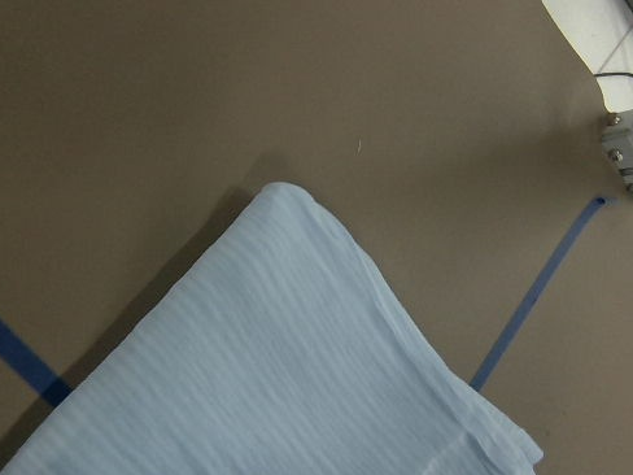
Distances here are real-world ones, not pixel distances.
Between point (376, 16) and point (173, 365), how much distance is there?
233 millimetres

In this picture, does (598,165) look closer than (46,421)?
No

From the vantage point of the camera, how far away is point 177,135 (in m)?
0.291

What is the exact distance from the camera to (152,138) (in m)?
0.284

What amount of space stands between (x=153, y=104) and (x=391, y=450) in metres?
0.227

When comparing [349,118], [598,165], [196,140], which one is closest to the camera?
[196,140]

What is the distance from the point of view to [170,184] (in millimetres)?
287

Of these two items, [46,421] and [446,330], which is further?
[446,330]

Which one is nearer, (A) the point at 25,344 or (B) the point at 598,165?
(A) the point at 25,344

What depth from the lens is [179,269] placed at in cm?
28.8

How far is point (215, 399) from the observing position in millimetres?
290

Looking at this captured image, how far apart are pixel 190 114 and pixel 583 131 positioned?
12.08 inches

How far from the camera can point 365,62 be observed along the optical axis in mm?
354

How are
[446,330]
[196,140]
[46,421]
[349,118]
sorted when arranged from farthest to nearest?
[446,330]
[349,118]
[196,140]
[46,421]

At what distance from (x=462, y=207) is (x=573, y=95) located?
0.146 meters

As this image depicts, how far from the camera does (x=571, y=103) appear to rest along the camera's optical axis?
1.480 feet

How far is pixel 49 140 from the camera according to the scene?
25.9cm

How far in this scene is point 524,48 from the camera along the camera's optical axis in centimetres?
42.9

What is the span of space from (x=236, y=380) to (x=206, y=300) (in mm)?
43

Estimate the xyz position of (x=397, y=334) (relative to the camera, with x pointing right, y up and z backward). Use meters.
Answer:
(0.046, -0.056, -0.351)

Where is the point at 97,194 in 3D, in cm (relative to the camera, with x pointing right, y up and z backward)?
(-9.9, 2.0, -26.9)

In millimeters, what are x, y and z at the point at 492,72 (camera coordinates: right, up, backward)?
(118, 112, -410)

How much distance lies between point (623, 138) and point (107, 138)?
362 millimetres
